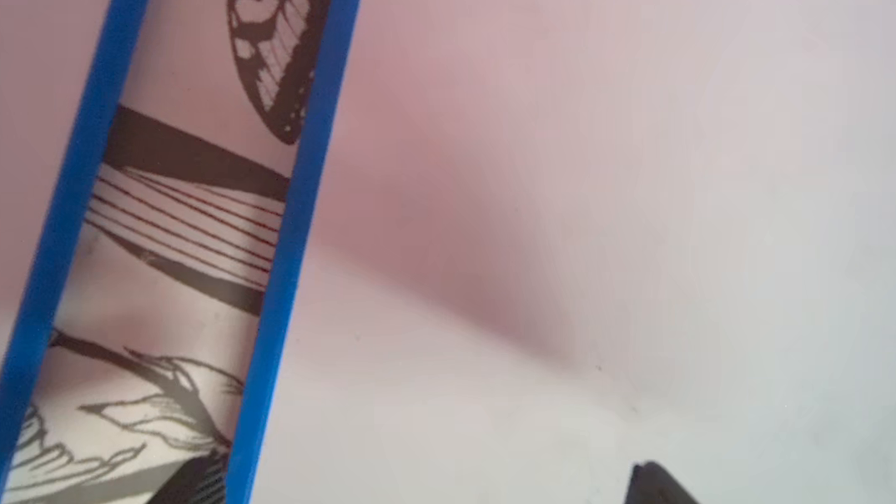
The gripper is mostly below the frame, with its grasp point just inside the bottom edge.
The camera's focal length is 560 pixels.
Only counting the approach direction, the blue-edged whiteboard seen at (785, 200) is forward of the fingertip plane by 4 centimetres.
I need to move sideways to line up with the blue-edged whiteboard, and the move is 8 centimetres right.
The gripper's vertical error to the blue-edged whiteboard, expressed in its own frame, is 3 centimetres up.
